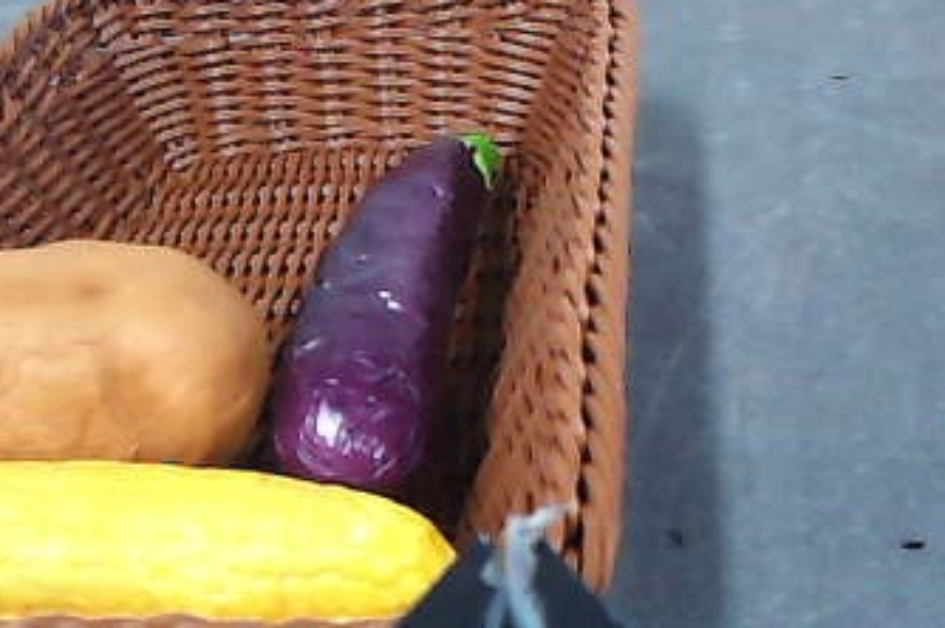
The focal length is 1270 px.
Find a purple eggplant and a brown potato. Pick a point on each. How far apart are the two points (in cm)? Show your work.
Purple eggplant: at (360, 377), depth ≈ 26.2 cm
Brown potato: at (63, 349), depth ≈ 25.2 cm
Gap in the image plane ≈ 5.7 cm
Depth gap = 26.2 - 25.2 = 1.0 cm
Total distance = sqrt(gap in the image plane^2 + depth gap^2) = sqrt(5.7^2 + 1.0^2) = 5.8 cm
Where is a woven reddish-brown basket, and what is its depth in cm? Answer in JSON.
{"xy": [213, 117], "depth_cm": 42.6}
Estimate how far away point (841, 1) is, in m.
0.529
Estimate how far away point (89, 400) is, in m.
0.252
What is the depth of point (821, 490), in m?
0.300
